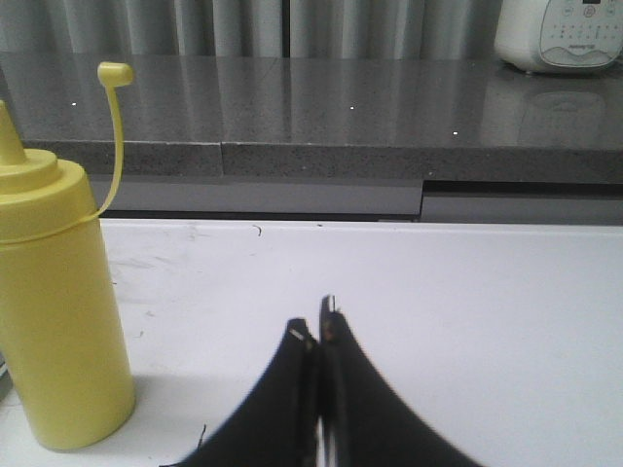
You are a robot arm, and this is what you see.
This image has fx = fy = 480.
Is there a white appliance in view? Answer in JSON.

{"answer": true}

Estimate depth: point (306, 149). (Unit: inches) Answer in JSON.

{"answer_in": 20.2}

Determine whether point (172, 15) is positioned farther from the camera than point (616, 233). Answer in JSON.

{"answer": true}

